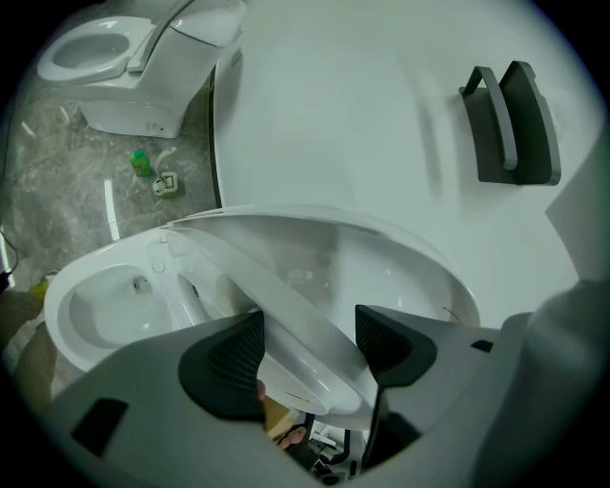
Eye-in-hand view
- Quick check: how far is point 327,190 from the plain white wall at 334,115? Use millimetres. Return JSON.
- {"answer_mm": 162}
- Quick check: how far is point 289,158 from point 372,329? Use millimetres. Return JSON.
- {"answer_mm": 390}
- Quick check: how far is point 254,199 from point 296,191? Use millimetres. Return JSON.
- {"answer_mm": 198}
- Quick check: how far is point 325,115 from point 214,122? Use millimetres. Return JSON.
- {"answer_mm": 697}
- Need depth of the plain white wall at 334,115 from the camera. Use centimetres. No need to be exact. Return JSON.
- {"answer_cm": 24}
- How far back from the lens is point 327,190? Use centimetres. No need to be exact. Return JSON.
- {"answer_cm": 30}
